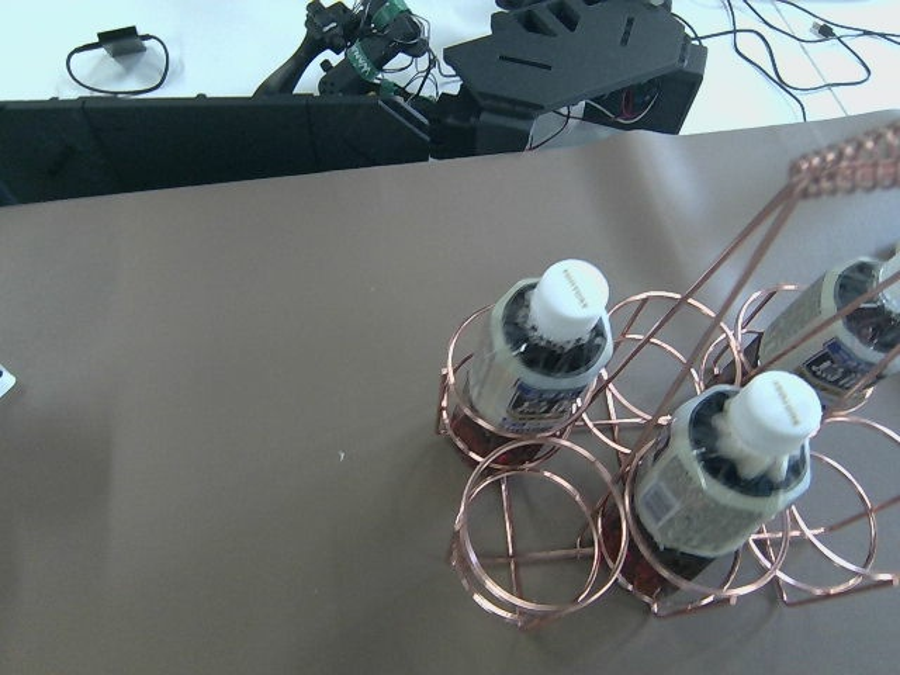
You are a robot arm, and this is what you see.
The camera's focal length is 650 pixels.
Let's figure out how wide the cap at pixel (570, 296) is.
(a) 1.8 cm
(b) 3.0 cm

b

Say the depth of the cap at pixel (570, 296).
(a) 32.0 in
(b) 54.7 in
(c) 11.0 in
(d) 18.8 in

c

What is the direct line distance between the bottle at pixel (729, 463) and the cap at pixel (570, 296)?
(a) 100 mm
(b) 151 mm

a

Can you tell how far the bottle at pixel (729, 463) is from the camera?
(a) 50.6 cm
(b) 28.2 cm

b

